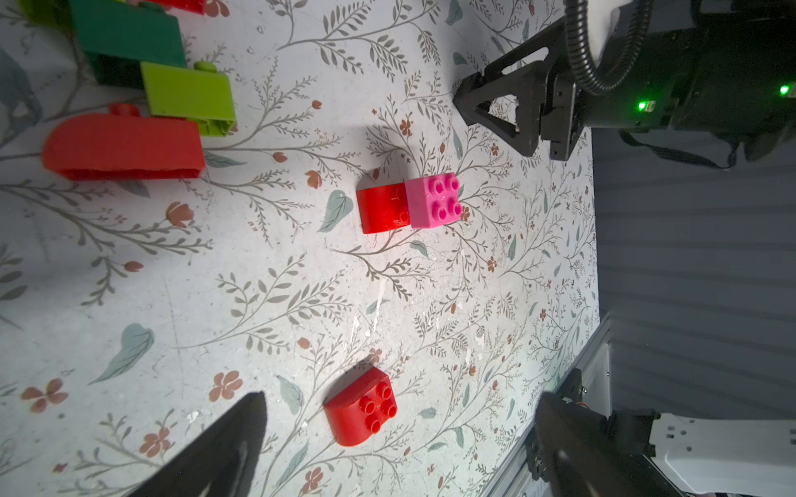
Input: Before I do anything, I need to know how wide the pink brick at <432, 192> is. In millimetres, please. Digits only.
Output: 35
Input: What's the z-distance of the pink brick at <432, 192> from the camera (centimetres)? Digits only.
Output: 18.0
